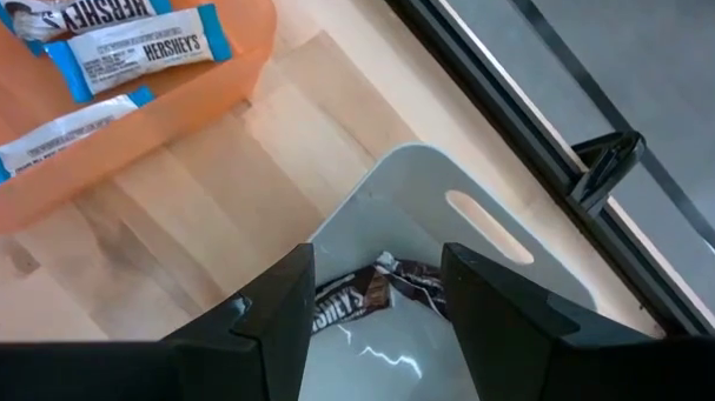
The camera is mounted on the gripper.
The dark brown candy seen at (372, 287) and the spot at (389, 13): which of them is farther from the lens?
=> The spot at (389, 13).
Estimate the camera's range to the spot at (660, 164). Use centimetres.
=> 145.0 cm.
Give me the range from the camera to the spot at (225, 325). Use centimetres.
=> 6.1 cm.
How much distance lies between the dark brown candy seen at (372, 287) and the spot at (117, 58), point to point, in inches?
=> 7.5 in.
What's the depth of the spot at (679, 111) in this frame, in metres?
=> 1.520 m.
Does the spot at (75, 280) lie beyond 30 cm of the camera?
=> No.
